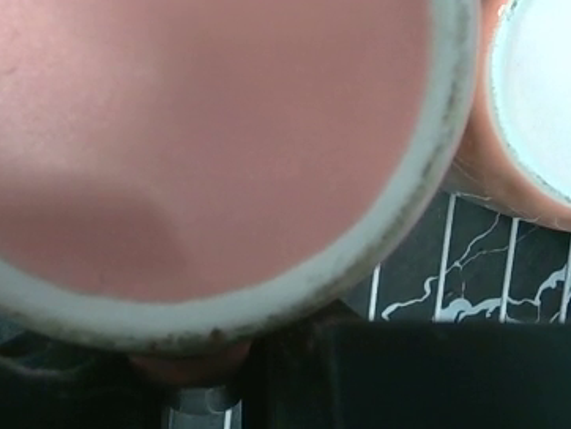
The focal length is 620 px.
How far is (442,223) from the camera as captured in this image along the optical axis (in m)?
0.294

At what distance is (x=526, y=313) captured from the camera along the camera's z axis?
30.4cm

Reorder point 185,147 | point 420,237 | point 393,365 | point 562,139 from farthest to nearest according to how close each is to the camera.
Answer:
point 420,237 → point 562,139 → point 185,147 → point 393,365

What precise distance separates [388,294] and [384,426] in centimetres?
26.7

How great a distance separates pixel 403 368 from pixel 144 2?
0.038 m

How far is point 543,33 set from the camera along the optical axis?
0.492ft

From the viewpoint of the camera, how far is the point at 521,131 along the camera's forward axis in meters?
0.154

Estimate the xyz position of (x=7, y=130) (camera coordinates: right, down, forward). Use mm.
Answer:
(-26, -8, 55)

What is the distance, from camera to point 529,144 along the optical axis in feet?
0.508

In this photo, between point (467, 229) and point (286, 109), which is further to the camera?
point (467, 229)

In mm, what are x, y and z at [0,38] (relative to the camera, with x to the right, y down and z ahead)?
(-26, -16, 53)

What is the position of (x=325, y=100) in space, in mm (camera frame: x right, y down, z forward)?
(4, -11, 58)

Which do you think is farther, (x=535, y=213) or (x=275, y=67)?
(x=535, y=213)

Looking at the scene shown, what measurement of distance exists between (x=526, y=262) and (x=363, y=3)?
269 mm

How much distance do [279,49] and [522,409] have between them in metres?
0.036

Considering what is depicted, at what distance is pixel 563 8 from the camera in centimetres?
14.9

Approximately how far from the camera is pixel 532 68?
151 mm

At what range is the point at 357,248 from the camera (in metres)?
0.061

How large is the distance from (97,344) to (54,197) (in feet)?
0.049

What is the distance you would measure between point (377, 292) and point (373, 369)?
26.4cm

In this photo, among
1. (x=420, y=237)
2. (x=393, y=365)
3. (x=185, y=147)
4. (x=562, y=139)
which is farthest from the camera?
(x=420, y=237)

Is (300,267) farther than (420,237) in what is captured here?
No

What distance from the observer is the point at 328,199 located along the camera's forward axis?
2.34 inches
